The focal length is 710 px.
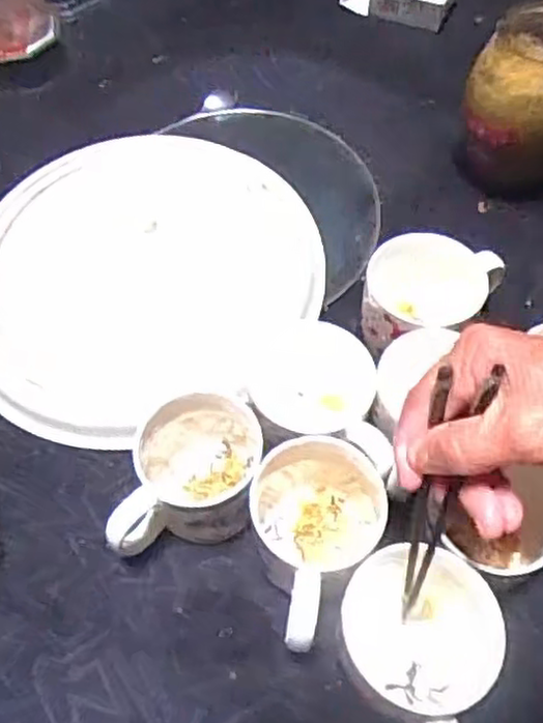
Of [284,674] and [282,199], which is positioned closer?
[284,674]

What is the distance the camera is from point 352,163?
690 millimetres

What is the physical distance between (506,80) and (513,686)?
461 millimetres

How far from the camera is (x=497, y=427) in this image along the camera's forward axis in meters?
0.340

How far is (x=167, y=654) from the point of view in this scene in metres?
0.463

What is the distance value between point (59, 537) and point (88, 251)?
9.32 inches

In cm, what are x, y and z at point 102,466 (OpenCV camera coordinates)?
(-12.3, 7.6, 52.2)

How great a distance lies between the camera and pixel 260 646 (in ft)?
1.534

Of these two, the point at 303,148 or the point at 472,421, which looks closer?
the point at 472,421

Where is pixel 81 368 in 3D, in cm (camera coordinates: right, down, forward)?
(-14.6, 0.5, 54.5)

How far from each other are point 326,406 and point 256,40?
0.443m

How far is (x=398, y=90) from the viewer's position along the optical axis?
731 millimetres

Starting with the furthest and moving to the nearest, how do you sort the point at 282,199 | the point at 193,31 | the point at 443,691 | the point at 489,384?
1. the point at 193,31
2. the point at 282,199
3. the point at 443,691
4. the point at 489,384

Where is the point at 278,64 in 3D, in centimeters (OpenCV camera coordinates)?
(0.7, -31.7, 74.2)

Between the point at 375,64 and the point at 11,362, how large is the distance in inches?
19.49

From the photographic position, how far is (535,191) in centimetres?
65.4

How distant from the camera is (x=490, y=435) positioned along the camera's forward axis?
1.119ft

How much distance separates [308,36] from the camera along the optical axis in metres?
0.797

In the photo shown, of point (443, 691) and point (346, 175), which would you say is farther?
point (346, 175)

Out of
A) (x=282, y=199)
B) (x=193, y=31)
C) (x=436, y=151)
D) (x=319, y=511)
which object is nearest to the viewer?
(x=319, y=511)

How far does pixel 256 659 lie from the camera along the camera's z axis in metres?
0.464

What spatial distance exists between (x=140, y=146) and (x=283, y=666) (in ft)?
1.466

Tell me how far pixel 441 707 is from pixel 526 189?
0.444 m
